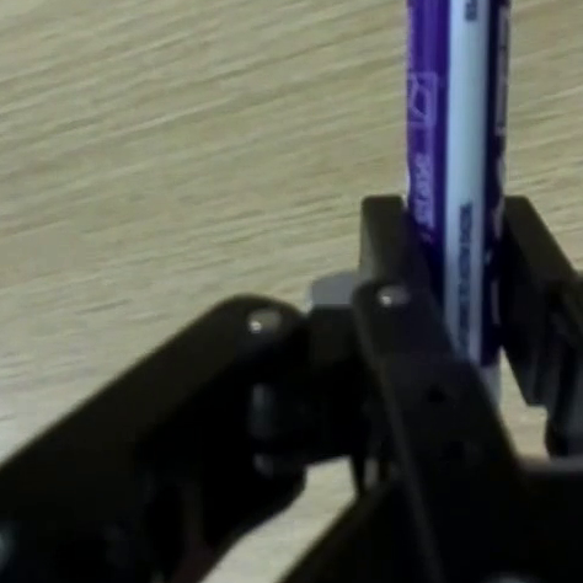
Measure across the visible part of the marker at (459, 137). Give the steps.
Real span ≈ 1.6 cm
Edge pixels: (407, 137), (504, 137)
Span in pixels = 504 - 407 = 97 px
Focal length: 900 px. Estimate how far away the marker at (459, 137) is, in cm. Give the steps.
Depth = focal length × real span / span in pixels = 900 × 1.6 / 97 = 14.8 cm
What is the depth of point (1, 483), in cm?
9.0
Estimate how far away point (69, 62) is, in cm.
23.7
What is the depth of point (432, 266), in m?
0.153
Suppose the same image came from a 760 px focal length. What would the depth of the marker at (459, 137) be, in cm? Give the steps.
Depth = focal length × real span / span in pixels = 760 × 1.6 / 97 = 12.5 cm
